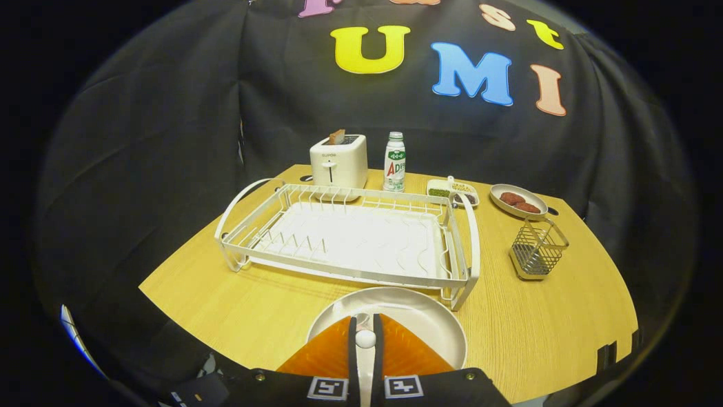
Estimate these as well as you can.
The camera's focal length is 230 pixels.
> Find the depth of the bench at (540, 324). In meters, please. Answer in JSON.
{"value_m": 0.213}
> Say the depth of the empty dish rack at (348, 238). In meters, please. Answer in JSON.
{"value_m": 0.436}
> Give me the depth of the plate at (434, 321). In meters, please. Answer in JSON.
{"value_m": 0.247}
> How much larger is the depth of the surface at (253, 265) than that of the surface at (540, 314), in meters? Answer in JSON.
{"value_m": 0.138}
> Report the depth value at the surface at (332, 72). In meters, please. Answer in JSON.
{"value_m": 0.784}
> please estimate depth for the surface at (507, 245)
In meters, please. Answer in JSON.
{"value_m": 0.412}
> Which is nearer to the camera, would you say: the surface at (395, 349) or the surface at (349, 166)? Answer in JSON.
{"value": "surface at (395, 349)"}
